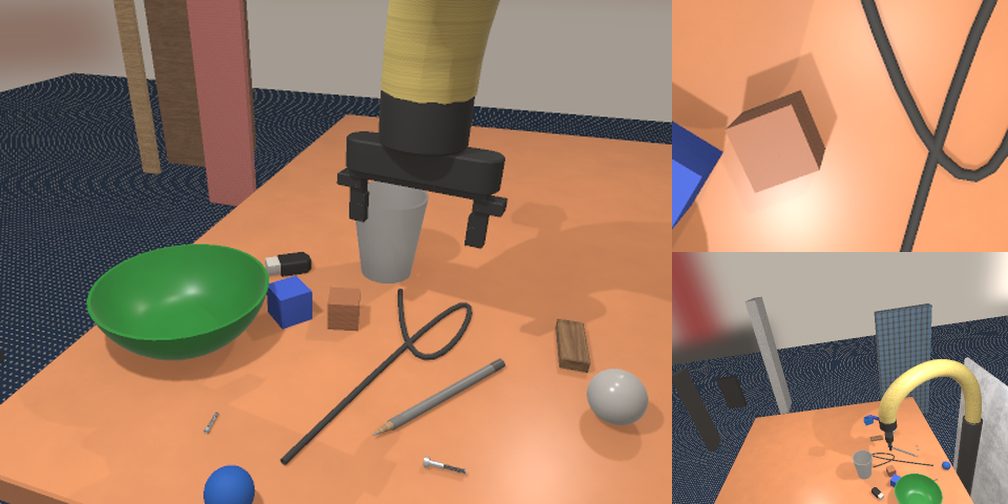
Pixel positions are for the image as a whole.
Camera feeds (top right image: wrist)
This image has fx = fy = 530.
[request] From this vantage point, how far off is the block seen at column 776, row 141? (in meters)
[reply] It's about 0.219 m away.
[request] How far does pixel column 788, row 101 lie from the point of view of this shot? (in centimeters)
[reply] Somewhere near 22.5 cm.
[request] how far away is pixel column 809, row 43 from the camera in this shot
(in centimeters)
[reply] Looks like 23.8 cm.
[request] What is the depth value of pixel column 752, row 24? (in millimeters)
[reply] The depth is 237 mm.
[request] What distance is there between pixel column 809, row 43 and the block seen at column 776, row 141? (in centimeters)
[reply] Somewhere around 4.9 cm.
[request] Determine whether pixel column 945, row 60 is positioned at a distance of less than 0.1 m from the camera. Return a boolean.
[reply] False
